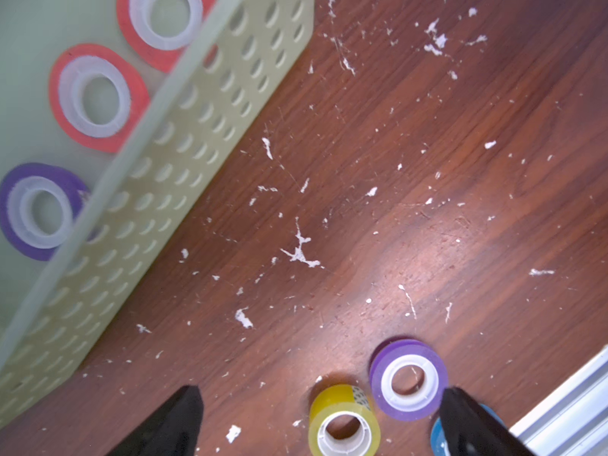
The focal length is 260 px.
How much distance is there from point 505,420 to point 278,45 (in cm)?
27.3

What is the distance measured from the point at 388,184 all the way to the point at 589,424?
0.236 meters

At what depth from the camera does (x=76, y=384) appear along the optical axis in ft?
0.593

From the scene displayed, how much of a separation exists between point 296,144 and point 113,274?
0.393 feet

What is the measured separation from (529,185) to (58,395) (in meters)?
0.348

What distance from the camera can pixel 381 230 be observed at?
16.9cm

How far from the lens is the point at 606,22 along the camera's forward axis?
157 millimetres

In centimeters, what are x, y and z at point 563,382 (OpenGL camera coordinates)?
(19.6, -10.8, -17.0)

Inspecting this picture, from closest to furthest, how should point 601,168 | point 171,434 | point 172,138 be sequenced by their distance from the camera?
point 171,434 < point 172,138 < point 601,168

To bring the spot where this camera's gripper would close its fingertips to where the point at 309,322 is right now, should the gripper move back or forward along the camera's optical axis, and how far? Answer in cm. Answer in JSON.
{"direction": "forward", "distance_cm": 8.3}

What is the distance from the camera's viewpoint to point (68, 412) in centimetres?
18.2

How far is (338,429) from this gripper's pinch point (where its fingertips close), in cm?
11.9

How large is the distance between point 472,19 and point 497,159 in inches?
3.22

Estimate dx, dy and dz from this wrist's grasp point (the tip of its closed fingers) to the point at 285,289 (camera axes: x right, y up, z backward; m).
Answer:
(-0.019, 0.017, -0.082)

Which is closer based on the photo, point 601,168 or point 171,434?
point 171,434

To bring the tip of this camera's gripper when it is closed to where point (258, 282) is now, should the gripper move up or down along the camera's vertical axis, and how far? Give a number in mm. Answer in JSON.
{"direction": "up", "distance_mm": 22}

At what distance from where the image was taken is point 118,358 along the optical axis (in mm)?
179

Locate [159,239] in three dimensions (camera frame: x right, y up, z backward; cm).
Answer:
(-8.2, -0.7, -15.4)

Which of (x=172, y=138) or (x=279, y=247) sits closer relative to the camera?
(x=172, y=138)

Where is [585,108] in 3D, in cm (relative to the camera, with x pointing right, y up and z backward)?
(18.5, 7.4, -16.0)

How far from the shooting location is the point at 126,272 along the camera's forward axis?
0.144 meters

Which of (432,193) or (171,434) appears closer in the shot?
(171,434)

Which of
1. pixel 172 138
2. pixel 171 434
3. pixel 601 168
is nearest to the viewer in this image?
pixel 171 434

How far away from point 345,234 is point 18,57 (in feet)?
0.699

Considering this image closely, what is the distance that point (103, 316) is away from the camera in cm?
15.7

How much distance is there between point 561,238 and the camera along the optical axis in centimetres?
16.5

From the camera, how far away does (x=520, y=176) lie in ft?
0.536
